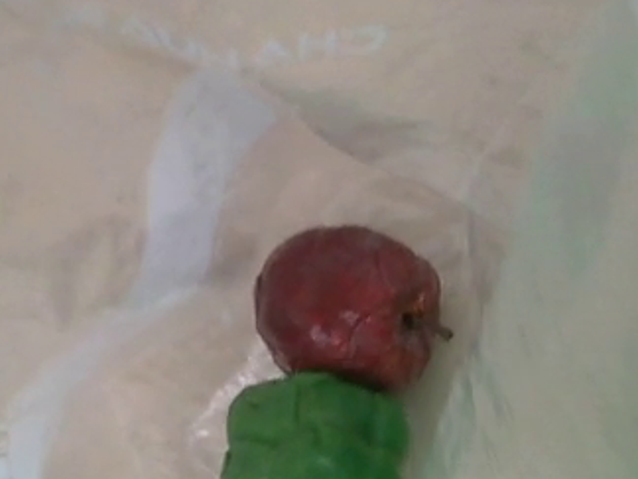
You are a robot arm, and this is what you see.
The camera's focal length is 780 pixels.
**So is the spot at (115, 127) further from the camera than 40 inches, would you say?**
No.

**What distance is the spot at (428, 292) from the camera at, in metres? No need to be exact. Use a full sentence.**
Along the camera's viewing axis, the spot at (428, 292) is 0.33 metres out.

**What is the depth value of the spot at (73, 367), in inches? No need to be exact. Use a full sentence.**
In this image, the depth of the spot at (73, 367) is roughly 17 inches.

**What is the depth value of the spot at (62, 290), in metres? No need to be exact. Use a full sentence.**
The camera sees the spot at (62, 290) at a depth of 0.44 metres.

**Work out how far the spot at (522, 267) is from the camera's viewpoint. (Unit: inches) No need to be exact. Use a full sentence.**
The spot at (522, 267) has a depth from the camera of 14 inches.

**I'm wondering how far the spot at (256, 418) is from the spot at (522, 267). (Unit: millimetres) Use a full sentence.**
The segment joining the spot at (522, 267) and the spot at (256, 418) has a length of 135 millimetres.

